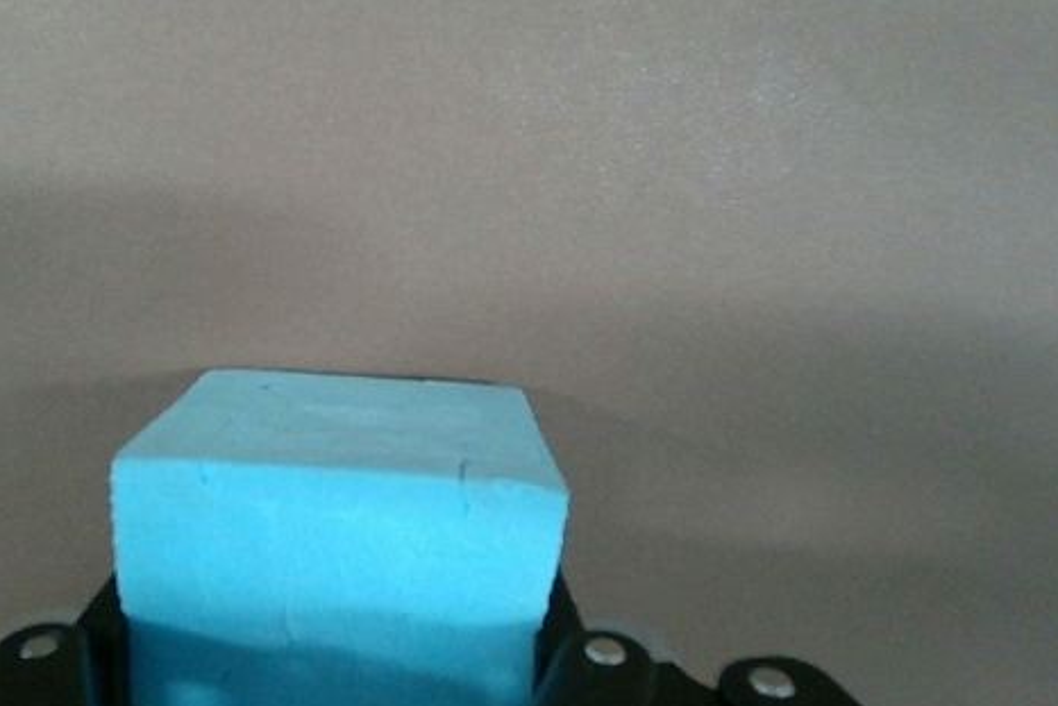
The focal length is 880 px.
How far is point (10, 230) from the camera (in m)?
0.170
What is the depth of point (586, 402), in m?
0.181
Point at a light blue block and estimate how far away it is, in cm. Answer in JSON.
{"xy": [337, 545], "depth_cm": 11.9}
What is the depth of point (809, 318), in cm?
18.2
